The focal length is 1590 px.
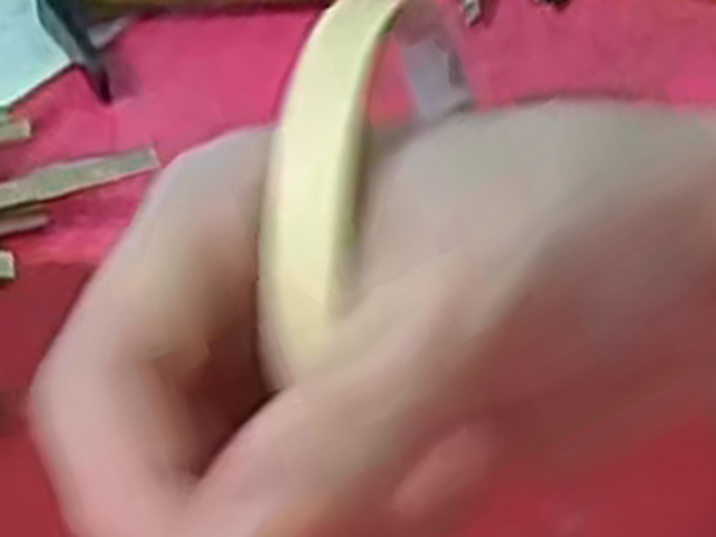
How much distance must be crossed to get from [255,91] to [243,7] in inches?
1.86

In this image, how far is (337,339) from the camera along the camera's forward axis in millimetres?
192

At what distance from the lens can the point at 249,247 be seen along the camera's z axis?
206 millimetres

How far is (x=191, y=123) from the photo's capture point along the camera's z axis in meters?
0.63

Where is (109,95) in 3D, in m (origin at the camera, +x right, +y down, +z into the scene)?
(-0.097, -0.067, 0.620)

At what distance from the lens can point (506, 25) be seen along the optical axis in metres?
0.65

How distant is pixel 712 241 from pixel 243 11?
1.512ft

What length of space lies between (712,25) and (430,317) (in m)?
0.47

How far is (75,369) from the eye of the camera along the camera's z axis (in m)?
0.20

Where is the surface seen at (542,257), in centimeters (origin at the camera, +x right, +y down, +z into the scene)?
(2.3, -0.1, 19.7)

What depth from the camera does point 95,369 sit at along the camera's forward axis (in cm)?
19.7

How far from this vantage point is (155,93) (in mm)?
623

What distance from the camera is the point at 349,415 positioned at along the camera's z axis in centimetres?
17.9

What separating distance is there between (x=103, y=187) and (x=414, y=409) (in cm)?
37.7

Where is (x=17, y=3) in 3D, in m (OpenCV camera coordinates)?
(-0.145, -0.113, 0.682)

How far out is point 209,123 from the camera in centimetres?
63.3
